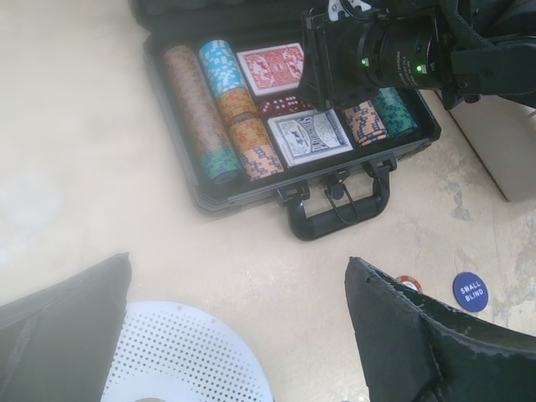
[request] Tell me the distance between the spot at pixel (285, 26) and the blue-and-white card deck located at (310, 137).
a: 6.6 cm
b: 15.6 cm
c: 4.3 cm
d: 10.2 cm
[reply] b: 15.6 cm
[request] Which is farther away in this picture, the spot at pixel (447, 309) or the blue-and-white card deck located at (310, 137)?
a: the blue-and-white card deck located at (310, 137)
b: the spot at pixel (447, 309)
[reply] a: the blue-and-white card deck located at (310, 137)
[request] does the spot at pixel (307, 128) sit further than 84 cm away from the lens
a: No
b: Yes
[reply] a: No
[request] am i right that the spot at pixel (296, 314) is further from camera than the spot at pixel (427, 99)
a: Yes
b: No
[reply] b: No
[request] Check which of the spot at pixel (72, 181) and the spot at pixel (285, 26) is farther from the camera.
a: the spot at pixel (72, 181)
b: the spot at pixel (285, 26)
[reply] b: the spot at pixel (285, 26)
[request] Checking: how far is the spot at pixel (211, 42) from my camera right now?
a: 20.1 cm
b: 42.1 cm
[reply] b: 42.1 cm
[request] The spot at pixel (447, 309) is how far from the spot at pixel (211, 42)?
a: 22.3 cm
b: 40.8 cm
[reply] b: 40.8 cm
